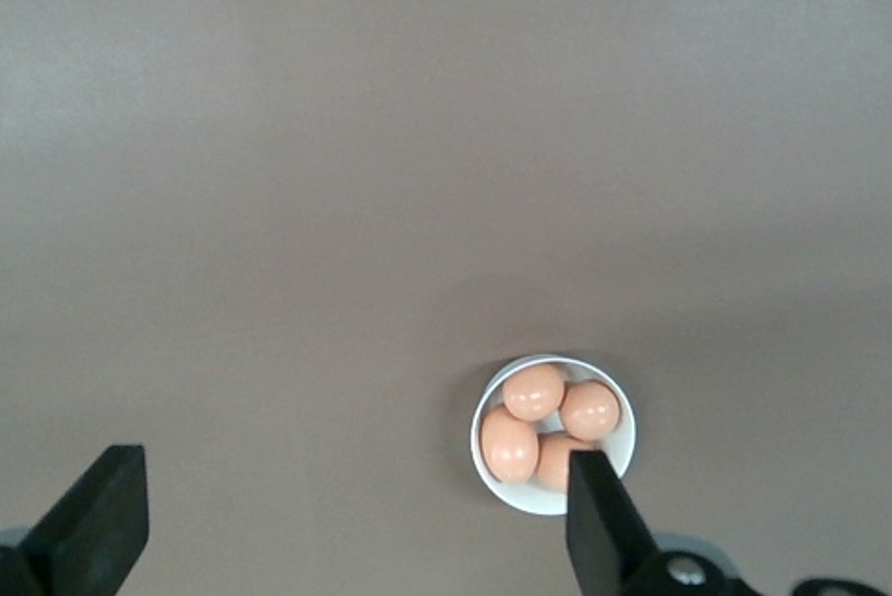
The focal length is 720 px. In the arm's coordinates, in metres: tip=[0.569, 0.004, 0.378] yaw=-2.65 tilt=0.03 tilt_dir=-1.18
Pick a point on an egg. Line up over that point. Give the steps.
Egg: at (507, 437)
Going straight down, the gripper lands at: (389, 240)
Offset right in the image ≈ 0.083 m
Offset up in the image ≈ -0.137 m
Image right, in the arm's axes = (cos(yaw), sin(yaw)) = (cos(-2.65), sin(-2.65)) = (-0.882, -0.472)
Image up, in the arm's axes = (-sin(yaw), cos(yaw)) = (0.472, -0.882)
Move = offset right × image right + offset up × image up = 0.083 × (-0.882, -0.472) + (-0.137) × (0.472, -0.882) = (-0.138, 0.082) m
Goal = tip + move = (0.569, 0.004) + (-0.138, 0.082) = (0.431, 0.086) m
Length of the move = √((-0.138)² + 0.082²) = 0.161 m
Lined up before moving (within 0.02 m)? 0.161 ≥ 0.02, so no
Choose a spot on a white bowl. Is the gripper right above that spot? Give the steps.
White bowl: at (527, 496)
Going straight down, the gripper lands at: (389, 240)
Offset right in the image ≈ 0.098 m
Offset up in the image ≈ -0.183 m
Image right, in the arm's axes = (cos(yaw), sin(yaw)) = (cos(-2.65), sin(-2.65)) = (-0.882, -0.472)
Image up, in the arm's axes = (-sin(yaw), cos(yaw)) = (0.472, -0.882)
Move = offset right × image right + offset up × image up = 0.098 × (-0.882, -0.472) + (-0.183) × (0.472, -0.882) = (-0.173, 0.115) m
Goal = tip + move = (0.569, 0.004) + (-0.173, 0.115) = (0.396, 0.119) m
Length of the move = √((-0.173)² + 0.115²) = 0.208 m
Lined up (within 0.02 m)? 0.208 ≥ 0.02, so no
